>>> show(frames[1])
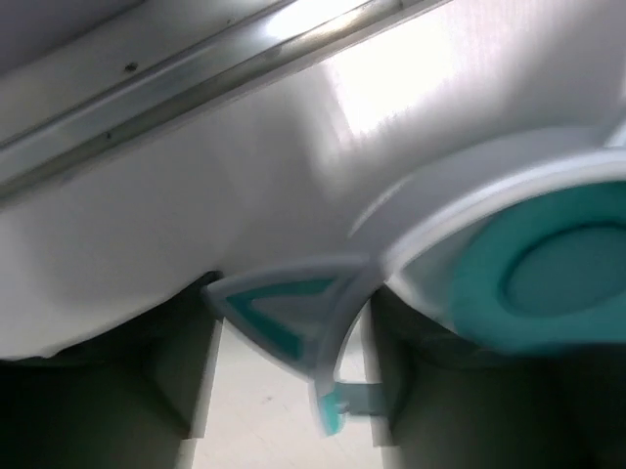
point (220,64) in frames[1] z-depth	112mm
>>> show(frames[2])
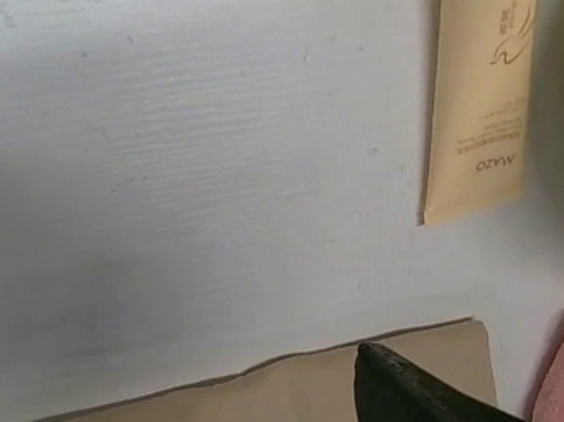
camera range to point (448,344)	342mm
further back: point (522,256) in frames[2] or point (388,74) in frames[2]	Point (522,256) in frames[2]
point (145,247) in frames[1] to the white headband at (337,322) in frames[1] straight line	75mm
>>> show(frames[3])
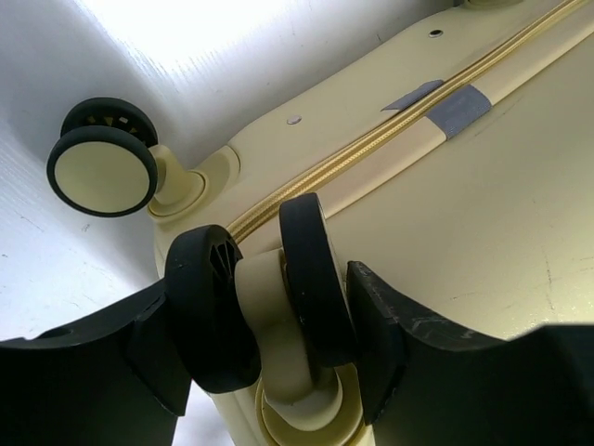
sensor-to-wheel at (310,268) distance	111mm
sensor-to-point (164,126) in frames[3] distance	251mm
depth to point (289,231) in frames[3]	120mm
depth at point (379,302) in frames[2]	330mm
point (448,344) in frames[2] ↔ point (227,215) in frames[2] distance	140mm
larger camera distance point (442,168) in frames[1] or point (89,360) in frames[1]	Point (442,168) in frames[1]
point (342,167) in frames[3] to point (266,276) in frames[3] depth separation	87mm
